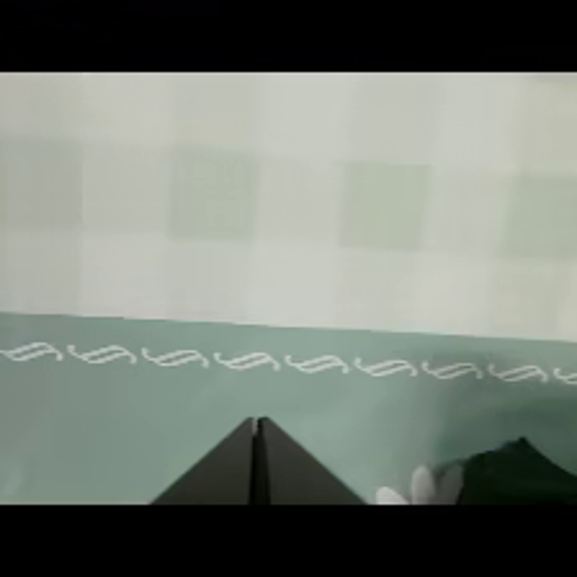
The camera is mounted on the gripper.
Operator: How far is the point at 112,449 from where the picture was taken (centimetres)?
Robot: 32.1 centimetres
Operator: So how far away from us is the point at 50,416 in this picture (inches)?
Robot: 12.3 inches
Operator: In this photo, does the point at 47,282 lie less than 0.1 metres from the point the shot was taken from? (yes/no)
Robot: No
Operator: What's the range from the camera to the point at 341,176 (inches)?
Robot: 11.5 inches
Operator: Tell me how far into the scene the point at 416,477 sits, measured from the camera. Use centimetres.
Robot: 33.7 centimetres
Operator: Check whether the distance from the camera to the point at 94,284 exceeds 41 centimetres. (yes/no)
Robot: No
